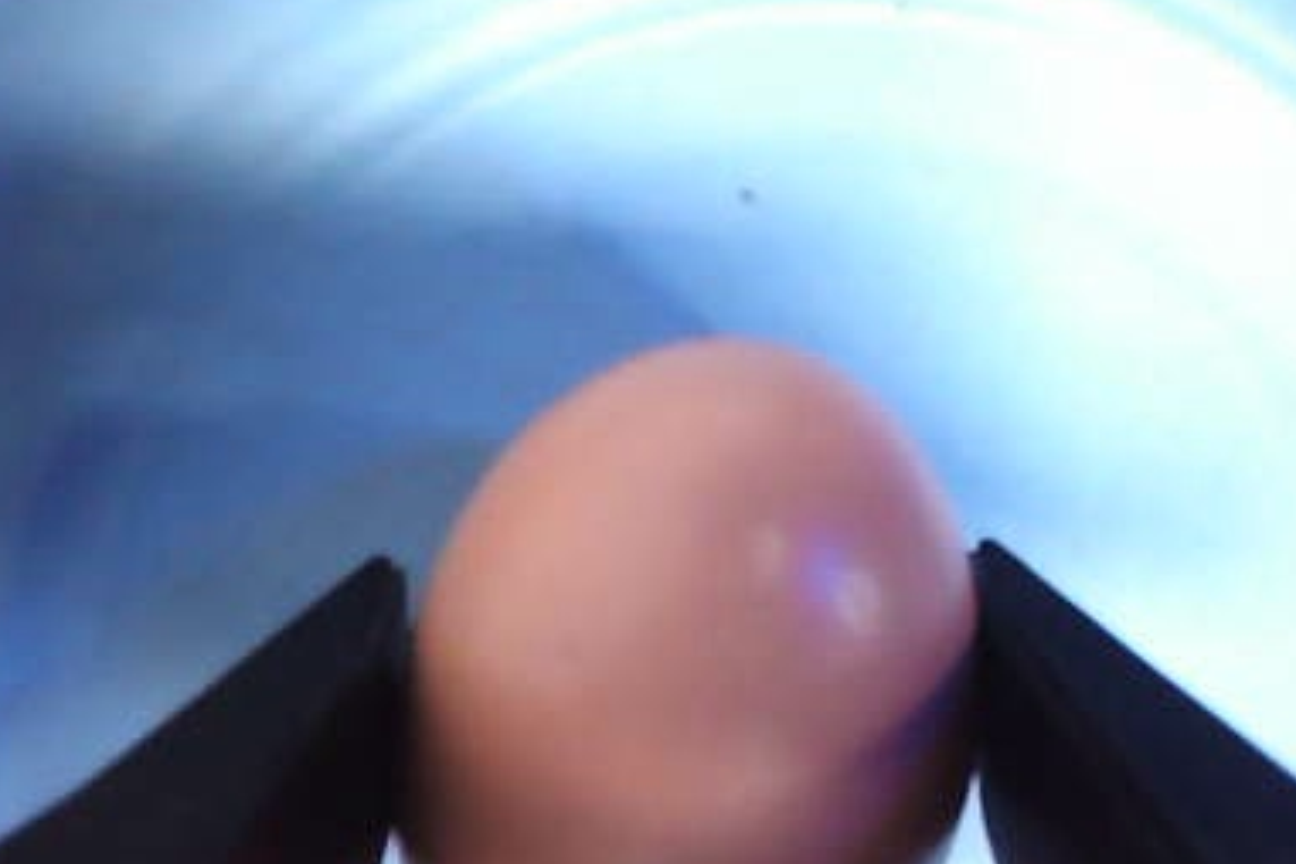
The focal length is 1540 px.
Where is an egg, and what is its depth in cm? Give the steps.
Location: (699, 627)
Edge pixels: (413, 681), (967, 696)
Apparent span = sqrt((967 - 413)**2 + (696 - 681)**2) = 554 px
Actual span ~ 4.0 cm
Distance = focal length * actual span / apparent span = 1540 * 4.0 / 554 = 11.1 cm
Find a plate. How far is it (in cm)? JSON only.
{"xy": [569, 1], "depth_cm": 16.4}
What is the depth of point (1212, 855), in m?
0.08
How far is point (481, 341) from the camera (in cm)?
17.1
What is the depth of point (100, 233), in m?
0.14
